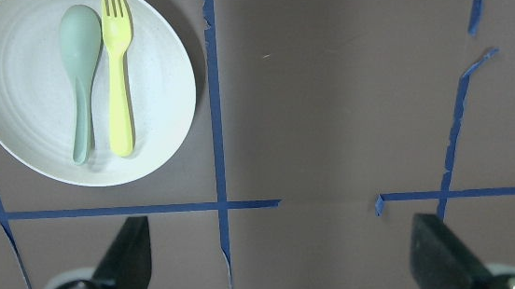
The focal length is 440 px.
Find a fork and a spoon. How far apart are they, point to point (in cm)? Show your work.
Fork: at (117, 34), depth ≈ 37.7 cm
Spoon: at (79, 24), depth ≈ 38.2 cm
Offset across the image ≈ 3.6 cm
Depth offset = 38.2 - 37.7 = 0.5 cm
Distance = sqrt(offset across the image^2 + depth offset^2) = sqrt(3.6^2 + 0.5^2) = 3.6 cm
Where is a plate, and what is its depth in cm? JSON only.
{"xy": [20, 87], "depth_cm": 40.9}
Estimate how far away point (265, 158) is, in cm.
44.5
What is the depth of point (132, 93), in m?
0.413
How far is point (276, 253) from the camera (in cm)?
49.4
